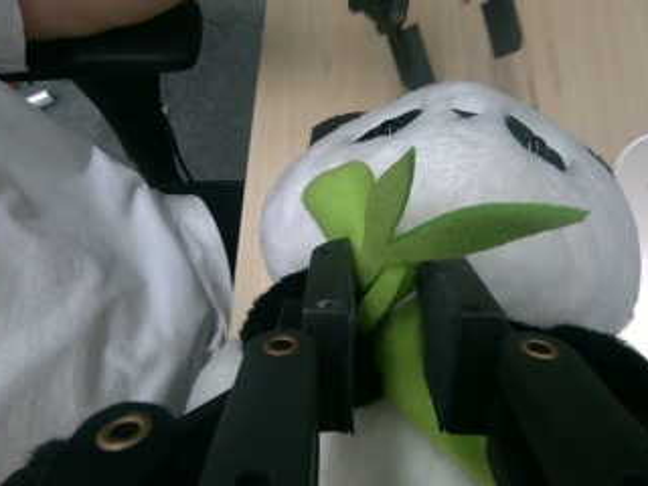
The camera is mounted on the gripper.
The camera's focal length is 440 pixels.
- does the point at (x=264, y=90) sit further than 800 millimeters away from the lens
Yes or no?
= No.
- does the white shirt seen at (x=35, y=266) sit further than 140 millimeters away from the lens
Yes or no?
= Yes.
- does the point at (x=450, y=430) sit further than 30 millimeters away from the lens
Yes or no?
= Yes.
- does the point at (x=215, y=31) sit further than 3000 millimeters away from the lens
Yes or no?
= No.
- does the point at (x=61, y=294) sit further than 530 millimeters away from the lens
Yes or no?
= No.
- does the point at (x=353, y=71) sit further than 700 millimeters away from the lens
Yes or no?
= No.
- In this image, is the point at (x=339, y=189) over 200 millimeters away from the camera? Yes or no?
= No.
